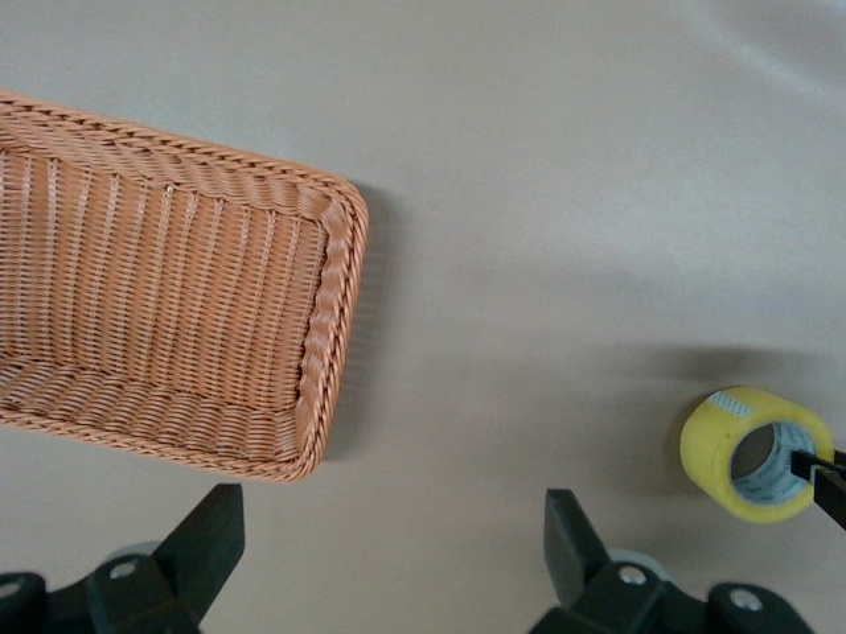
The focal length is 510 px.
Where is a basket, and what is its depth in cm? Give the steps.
Location: (317, 369)
Endpoints: (123, 450), (192, 139)
Size in pixels = √((192 − 123)² + (450 − 139)²) = 319 px
Physical size ≈ 24.8 cm
Distance from the camera = focal length × physical size / size in pixels = 510 × 24.8 / 319 = 39.6 cm
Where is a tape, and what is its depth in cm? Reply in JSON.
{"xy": [754, 449], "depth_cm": 48.5}
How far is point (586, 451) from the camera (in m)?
0.479
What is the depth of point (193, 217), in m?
0.425
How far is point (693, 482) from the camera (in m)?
0.490
